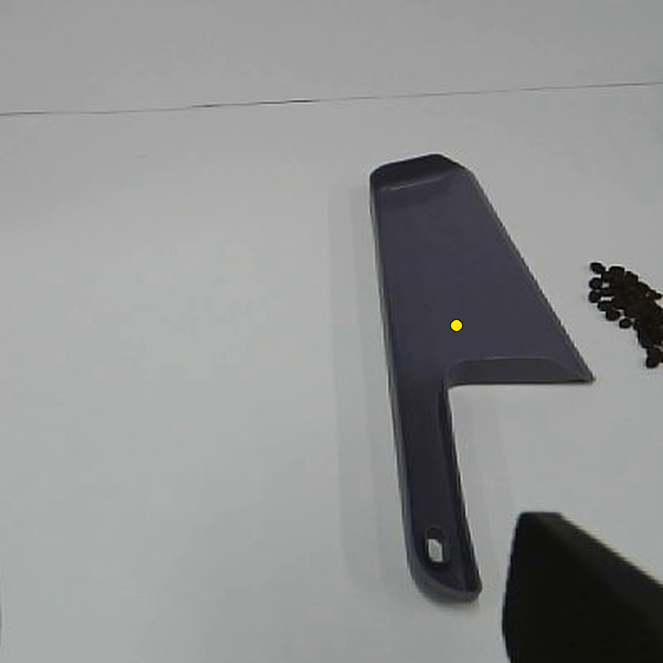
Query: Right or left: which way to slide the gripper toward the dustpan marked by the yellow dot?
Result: Right
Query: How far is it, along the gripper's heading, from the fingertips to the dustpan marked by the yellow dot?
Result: About 0.381 m
